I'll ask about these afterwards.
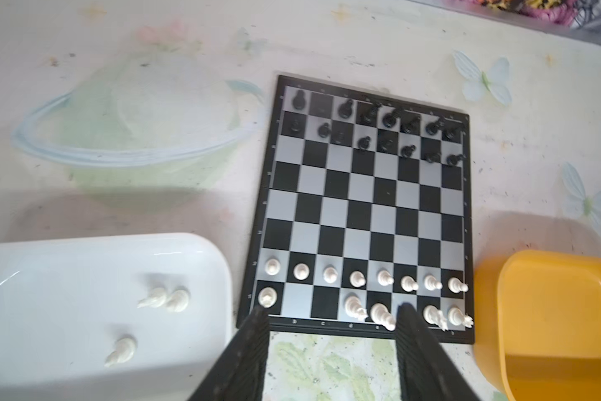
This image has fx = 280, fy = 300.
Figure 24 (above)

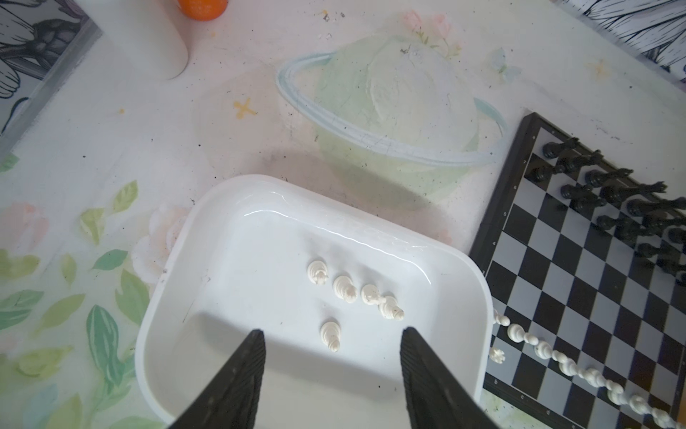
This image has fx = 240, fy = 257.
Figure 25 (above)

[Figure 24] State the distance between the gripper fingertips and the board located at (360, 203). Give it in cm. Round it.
26 centimetres.

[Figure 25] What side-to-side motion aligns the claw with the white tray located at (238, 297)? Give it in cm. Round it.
Something like 9 centimetres to the left.

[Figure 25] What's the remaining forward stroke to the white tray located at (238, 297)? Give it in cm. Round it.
11 centimetres.

